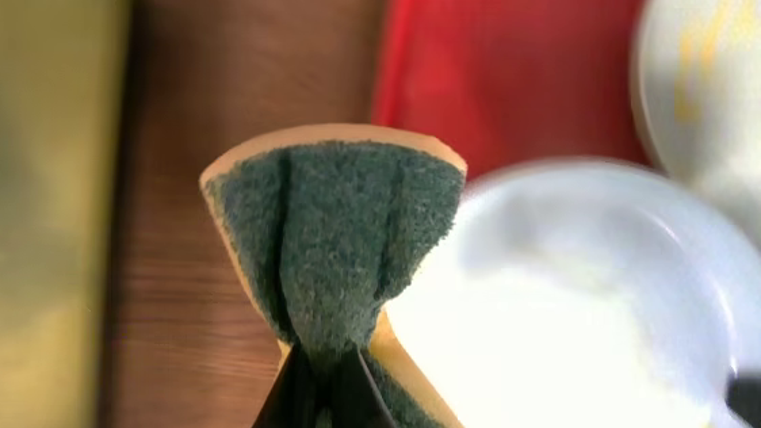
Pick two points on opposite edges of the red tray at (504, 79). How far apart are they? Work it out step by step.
True span ≈ 12.7 cm
Opposite edges: (381, 71), (627, 71)
Span in pixels = 627 − 381 = 246 px
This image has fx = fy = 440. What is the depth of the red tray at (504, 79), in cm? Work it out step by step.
Distance = focal length × true span / span in pixels = 440 × 12.7 / 246 = 22.7 cm
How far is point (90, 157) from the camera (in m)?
0.214
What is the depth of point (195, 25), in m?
0.222
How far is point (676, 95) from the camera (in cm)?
21.3
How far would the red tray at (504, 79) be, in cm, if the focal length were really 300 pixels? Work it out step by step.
Distance = focal length × true span / span in pixels = 300 × 12.7 / 246 = 15.5 cm
